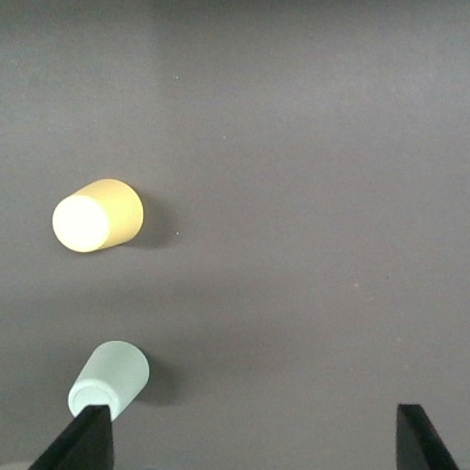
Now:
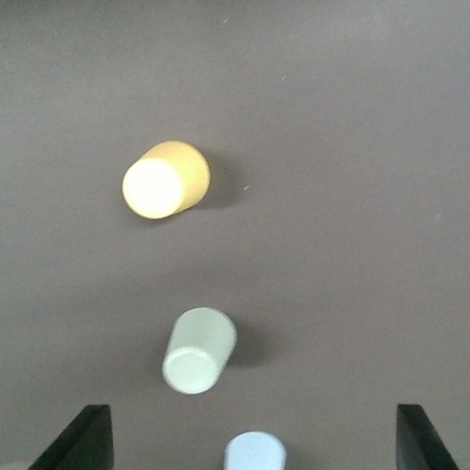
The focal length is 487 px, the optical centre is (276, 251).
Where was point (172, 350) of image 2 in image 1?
[79, 381]
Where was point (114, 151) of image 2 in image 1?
[56, 179]
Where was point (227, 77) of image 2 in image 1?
[173, 128]
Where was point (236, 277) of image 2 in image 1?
[157, 316]
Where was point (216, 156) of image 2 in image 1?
[152, 198]
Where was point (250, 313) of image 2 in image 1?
[167, 353]
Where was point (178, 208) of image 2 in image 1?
[104, 245]
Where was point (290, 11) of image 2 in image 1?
[238, 78]
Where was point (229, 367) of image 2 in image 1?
[137, 404]
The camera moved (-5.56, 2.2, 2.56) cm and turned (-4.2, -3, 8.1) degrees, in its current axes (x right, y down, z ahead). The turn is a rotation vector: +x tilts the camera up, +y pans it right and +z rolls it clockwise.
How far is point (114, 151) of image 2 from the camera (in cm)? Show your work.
Same point in image 1: (56, 179)
Lens distortion: small
Corrected for the turn = (56, 179) rotated by (4.2, 3, -8.1) degrees = (73, 174)
Disparity in x = 73 - 114 = -41 px
Pixels from centre = 73 - 276 = -203 px
Depth = (focal length * move right - pixels from centre * move ahead) / disparity = (487 * (-5.56) - (-203) * 2.56) / (-41) = (-2707.72 - (-519.68)) / (-41) = -2188.04 / (-41) = 53.4 cm
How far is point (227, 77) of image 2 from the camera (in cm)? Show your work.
Same point in image 1: (173, 128)
Lens distortion: small
Corrected for the turn = (173, 128) rotated by (4.2, 3, -8.1) degrees = (179, 105)
Disparity in x = 179 - 227 = -48 px
Pixels from centre = 179 - 276 = -97 px
Depth = (focal length * move right - pixels from centre * move ahead) / disparity = (487 * (-5.56) - (-97) * 2.56) / (-48) = (-2707.72 - (-248.32)) / (-48) = -2459.4 / (-48) = 51.2 cm
